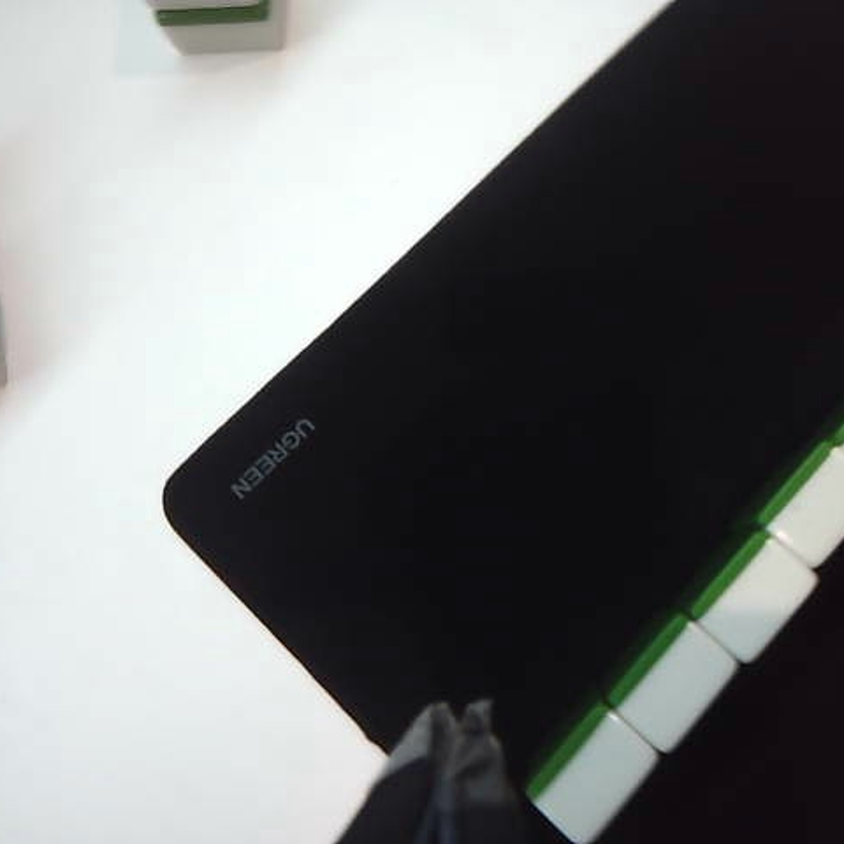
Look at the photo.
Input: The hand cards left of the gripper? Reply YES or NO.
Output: NO
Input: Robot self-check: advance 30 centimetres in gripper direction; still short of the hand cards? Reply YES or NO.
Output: NO
